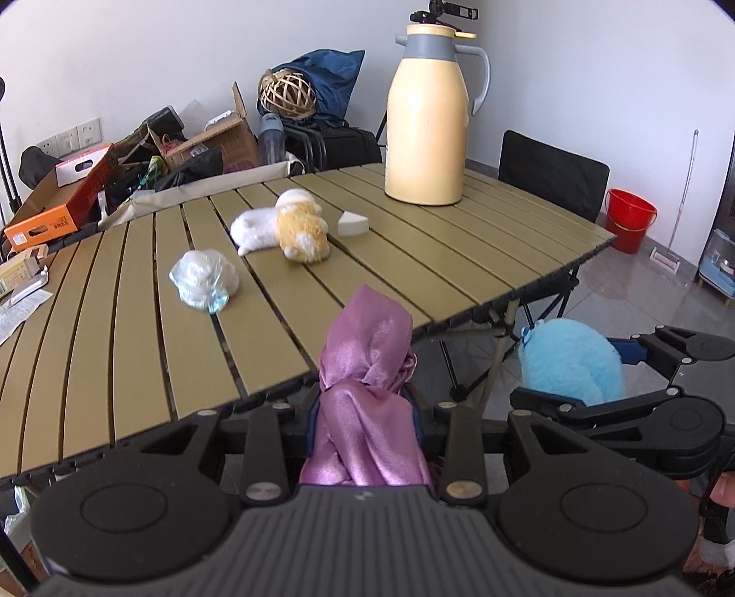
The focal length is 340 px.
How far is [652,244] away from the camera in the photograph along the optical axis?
1521mm

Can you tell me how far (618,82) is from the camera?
132.1cm

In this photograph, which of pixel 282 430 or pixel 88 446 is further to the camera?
pixel 88 446

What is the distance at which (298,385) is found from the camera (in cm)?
26.0

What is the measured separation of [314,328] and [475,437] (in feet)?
0.79

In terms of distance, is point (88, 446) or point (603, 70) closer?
point (88, 446)

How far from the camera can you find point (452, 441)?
80 mm

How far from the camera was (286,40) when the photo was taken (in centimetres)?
94.4

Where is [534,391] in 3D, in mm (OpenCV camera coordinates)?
(98, 49, 180)

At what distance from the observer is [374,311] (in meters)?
0.15

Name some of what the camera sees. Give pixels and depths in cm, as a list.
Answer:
- slatted table (460, 257): 41.7 cm
- toy dog (301, 227): 37.9 cm
- plastic wad (205, 280): 30.8 cm
- pink cloth (368, 363): 13.5 cm

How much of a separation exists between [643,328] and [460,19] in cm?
241.3

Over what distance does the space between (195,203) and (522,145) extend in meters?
0.83

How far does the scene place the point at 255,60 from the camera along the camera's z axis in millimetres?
938

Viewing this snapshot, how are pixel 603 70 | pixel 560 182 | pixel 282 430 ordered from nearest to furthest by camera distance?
pixel 282 430 → pixel 560 182 → pixel 603 70

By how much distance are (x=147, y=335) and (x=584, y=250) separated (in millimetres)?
594

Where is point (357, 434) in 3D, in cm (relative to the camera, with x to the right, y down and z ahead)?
(-0.3, 3.9, 10.0)

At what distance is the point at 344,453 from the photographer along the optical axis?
0.10 meters
